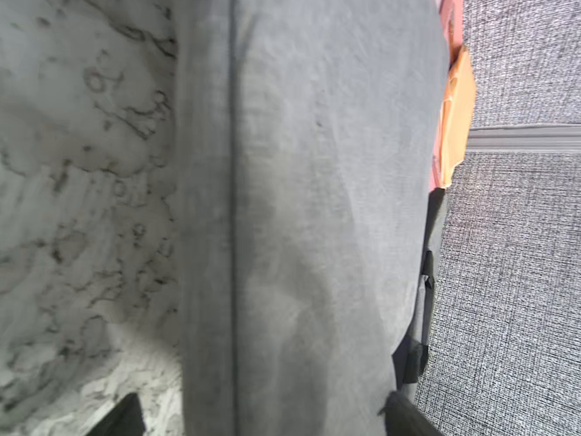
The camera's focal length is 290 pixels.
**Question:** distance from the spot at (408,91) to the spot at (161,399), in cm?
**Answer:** Looks like 21 cm.

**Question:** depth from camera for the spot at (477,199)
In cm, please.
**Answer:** Maybe 74 cm.

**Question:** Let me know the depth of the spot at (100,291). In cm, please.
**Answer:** Its depth is about 9 cm.

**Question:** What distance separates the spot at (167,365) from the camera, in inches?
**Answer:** Close to 5 in.

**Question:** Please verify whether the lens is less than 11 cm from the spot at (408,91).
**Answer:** no

